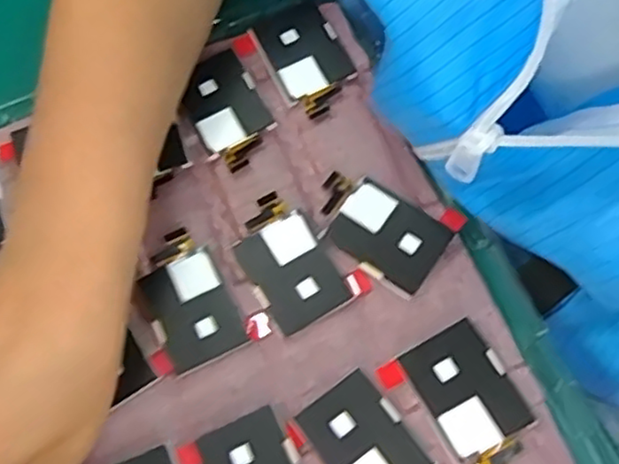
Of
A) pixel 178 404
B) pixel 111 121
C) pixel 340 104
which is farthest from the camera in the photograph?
pixel 340 104

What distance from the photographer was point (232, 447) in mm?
264

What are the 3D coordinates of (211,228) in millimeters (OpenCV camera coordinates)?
(-45, -1, 302)

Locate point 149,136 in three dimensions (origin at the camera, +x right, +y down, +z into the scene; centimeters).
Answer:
(-6.4, -3.8, 26.3)

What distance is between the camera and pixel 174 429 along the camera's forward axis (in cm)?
27.5

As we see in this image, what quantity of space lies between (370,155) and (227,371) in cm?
11.6

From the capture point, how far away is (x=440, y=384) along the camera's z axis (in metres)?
0.270

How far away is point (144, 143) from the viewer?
0.259 meters

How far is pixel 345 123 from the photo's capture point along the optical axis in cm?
31.2

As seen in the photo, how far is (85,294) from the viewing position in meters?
0.226

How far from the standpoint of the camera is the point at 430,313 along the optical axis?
0.941ft

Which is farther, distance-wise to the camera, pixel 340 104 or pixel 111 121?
pixel 340 104

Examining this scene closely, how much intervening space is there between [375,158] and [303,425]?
0.122 meters

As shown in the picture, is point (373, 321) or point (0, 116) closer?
point (373, 321)

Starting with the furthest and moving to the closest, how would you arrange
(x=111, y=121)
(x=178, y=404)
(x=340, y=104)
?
(x=340, y=104) > (x=178, y=404) > (x=111, y=121)

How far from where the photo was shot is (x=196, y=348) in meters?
0.277

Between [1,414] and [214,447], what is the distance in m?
0.088

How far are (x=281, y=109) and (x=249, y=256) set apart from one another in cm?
7.6

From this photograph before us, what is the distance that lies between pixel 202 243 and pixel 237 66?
0.089 metres

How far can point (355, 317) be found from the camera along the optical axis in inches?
11.24

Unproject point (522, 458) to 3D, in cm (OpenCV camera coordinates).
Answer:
(8.0, 8.6, 26.2)

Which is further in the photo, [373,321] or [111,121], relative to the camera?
[373,321]

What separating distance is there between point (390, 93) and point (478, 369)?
0.115 meters
